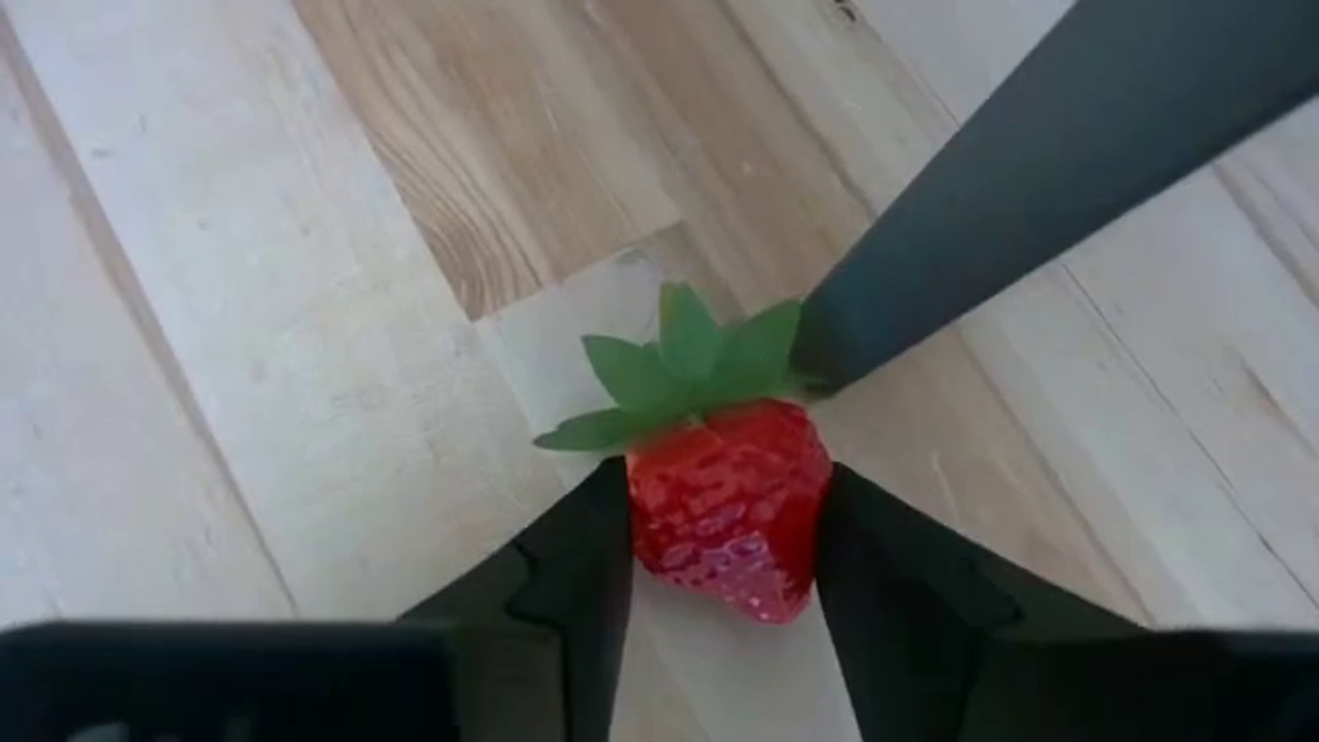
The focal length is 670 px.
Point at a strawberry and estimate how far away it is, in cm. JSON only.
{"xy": [730, 466], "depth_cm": 9.5}
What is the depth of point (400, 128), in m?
0.121
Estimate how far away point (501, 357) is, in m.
0.114
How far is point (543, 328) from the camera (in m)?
0.116
